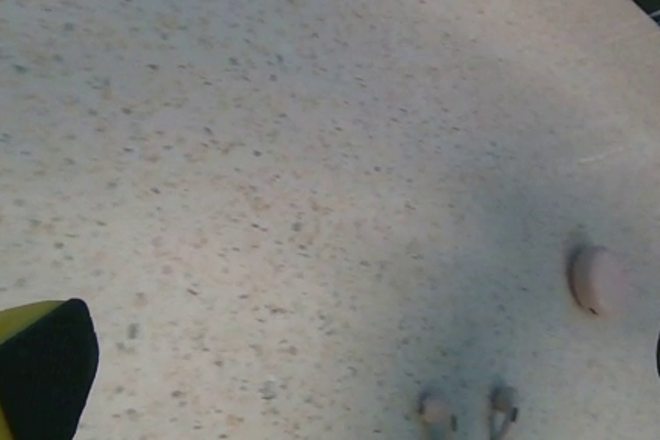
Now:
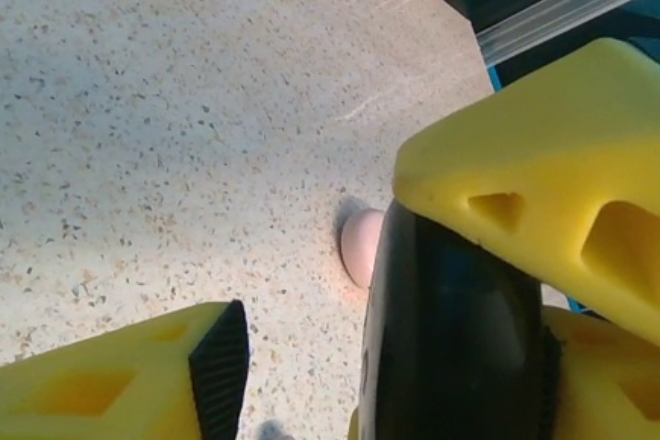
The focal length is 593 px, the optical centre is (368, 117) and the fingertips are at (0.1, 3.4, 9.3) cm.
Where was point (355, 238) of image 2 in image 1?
[586, 268]
